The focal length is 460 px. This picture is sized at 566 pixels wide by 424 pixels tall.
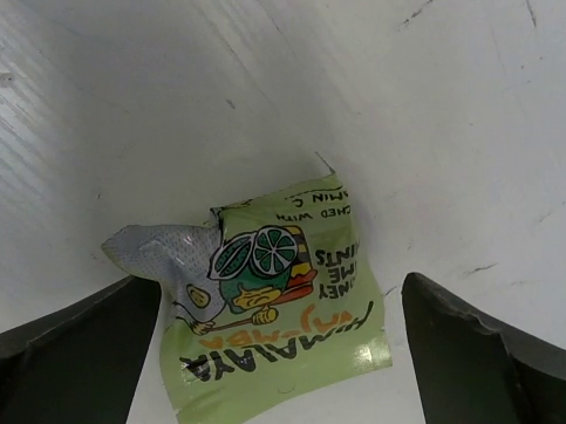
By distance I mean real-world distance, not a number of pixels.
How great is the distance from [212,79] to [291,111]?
25mm

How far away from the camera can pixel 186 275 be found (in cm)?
13.7

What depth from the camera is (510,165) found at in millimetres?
166

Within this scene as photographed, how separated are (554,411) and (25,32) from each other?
5.27 inches

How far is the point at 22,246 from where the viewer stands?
0.454 feet

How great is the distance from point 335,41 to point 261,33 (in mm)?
21

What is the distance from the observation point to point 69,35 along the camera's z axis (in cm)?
11.7

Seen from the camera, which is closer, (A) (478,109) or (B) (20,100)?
(B) (20,100)

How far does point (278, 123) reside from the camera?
0.139 metres

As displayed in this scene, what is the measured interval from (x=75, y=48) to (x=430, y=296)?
0.362 ft

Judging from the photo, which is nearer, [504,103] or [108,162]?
[108,162]

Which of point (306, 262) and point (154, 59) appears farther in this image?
point (306, 262)

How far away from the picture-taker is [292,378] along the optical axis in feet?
0.605

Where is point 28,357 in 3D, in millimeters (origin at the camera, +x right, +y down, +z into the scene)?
(-44, 25, 79)

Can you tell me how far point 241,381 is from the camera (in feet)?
0.581

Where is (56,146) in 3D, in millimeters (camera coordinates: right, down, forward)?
(-62, -18, 128)

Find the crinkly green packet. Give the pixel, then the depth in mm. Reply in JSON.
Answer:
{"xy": [277, 316], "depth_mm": 155}

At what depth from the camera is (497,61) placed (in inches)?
5.76
